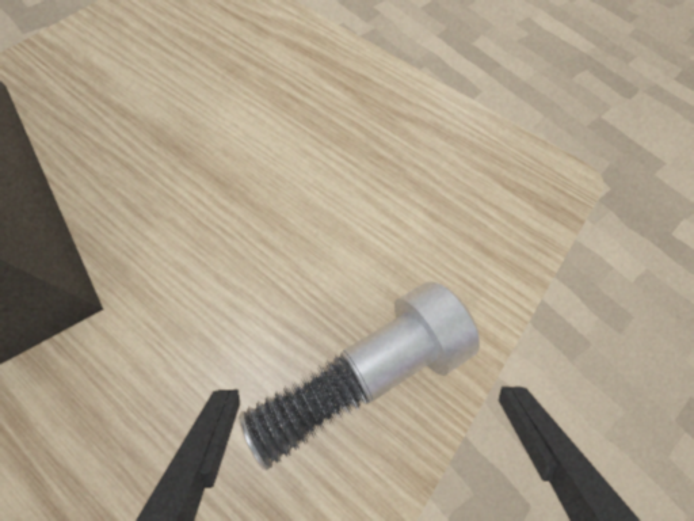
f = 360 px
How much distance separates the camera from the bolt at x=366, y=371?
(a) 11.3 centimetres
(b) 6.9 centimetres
a
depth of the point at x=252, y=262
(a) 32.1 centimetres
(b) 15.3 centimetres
b
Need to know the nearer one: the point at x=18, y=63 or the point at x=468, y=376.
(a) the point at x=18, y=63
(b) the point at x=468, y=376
b
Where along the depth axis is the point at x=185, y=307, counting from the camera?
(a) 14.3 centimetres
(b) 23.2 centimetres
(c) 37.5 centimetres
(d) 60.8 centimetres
a
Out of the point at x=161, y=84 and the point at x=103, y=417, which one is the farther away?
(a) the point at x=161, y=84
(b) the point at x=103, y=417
a
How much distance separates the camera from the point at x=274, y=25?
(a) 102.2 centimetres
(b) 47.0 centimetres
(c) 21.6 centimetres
c
